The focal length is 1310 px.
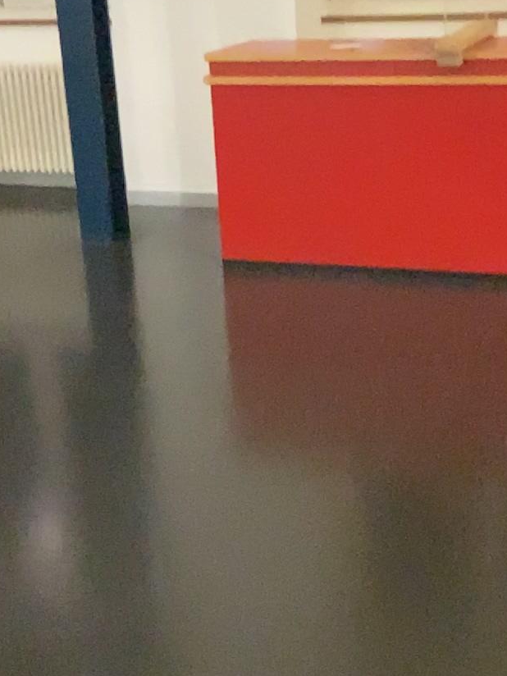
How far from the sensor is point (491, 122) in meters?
4.92

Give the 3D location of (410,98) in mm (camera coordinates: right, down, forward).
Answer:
(598, -911, 4942)

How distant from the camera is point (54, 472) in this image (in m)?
3.57

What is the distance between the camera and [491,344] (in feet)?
14.3

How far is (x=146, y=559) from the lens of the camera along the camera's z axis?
3.07m

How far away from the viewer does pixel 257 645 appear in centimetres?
268

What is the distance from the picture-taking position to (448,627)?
270 centimetres

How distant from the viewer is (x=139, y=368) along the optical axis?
4.30 metres

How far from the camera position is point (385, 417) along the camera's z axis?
12.5 ft

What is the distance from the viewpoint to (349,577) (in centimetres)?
292
